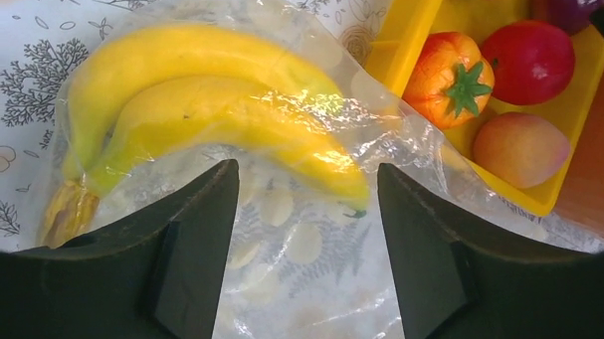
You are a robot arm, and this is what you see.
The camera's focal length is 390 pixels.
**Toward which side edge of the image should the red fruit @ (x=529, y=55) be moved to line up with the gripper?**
left

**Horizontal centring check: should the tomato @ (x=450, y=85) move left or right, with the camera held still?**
left

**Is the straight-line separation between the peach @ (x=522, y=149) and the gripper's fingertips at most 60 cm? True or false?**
True.

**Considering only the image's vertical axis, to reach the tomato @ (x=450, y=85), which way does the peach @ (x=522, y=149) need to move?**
up

